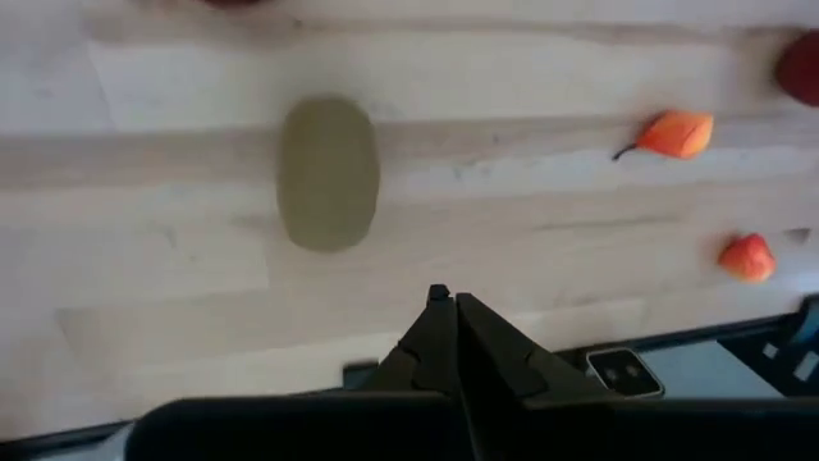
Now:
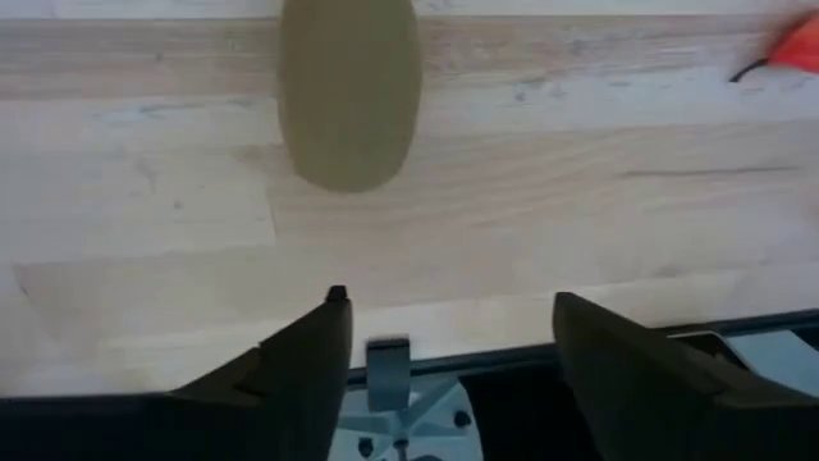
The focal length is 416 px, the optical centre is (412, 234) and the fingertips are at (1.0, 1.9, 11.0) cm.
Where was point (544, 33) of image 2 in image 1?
[472, 131]
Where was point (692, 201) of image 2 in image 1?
[596, 246]
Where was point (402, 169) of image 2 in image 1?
[368, 233]
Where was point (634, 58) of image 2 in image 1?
[539, 145]
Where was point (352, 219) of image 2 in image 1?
[330, 269]
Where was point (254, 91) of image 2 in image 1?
[257, 177]
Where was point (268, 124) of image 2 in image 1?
[268, 200]
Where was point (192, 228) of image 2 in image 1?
[203, 277]
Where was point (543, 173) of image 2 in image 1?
[478, 229]
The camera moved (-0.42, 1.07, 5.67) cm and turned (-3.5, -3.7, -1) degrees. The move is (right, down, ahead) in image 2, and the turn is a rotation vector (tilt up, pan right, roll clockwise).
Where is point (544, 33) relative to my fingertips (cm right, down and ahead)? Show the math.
In image 1: (472, 131)
Lens distortion: small
With the camera's turn undone = (472, 131) rotated by (3.5, 3.7, 1) degrees = (503, 104)
Parallax in y = 104 - 33 = 71 px
Pixels from centre = 104 - 234 = -130 px
Depth = (focal length * move down - pixels from centre * move ahead) / parallax = (416 * 1.07 - (-130) * 5.67) / 71 = (445.12 - (-737.1)) / 71 = 1182.22 / 71 = 16.7 cm
Right of the camera = (x - centre x) * depth / focal length = (544 - 412) * 16.7 / 416 = 5.3 cm
Down from the camera = (y - centre y) * depth / focal length = (33 - 234) * 16.7 / 416 = -8.1 cm
Offset = (right, down, depth) - fingertips = (5.3, -8.1, 16.7) - (1.0, 1.9, 11.0) = (4.3, -10.0, 5.7) cm
Is that point where the fingertips would close? no
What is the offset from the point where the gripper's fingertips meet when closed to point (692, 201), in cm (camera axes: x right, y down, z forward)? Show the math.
In image 1: (596, 246)
Lens distortion: small
With the camera's turn undone = (596, 246) rotated by (3.5, 3.7, 1) degrees = (629, 224)
Parallax in x = 629 - 692 = -63 px
Pixels from centre = 629 - 412 = 217 px
Depth = (focal length * move right - pixels from centre * move ahead) / parallax = (416 * (-0.42) - 217 * 5.67) / (-63) = (-174.72 - 1230.39) / (-63) = -1405.11 / (-63) = 22.3 cm
Right of the camera ~ 15.2 cm
Down from the camera ~ -1.8 cm
Offset = (right, down, depth) - fingertips = (15.2, -1.8, 22.3) - (1.0, 1.9, 11.0) = (14.2, -3.7, 11.3) cm
Is that point where the fingertips would close? no
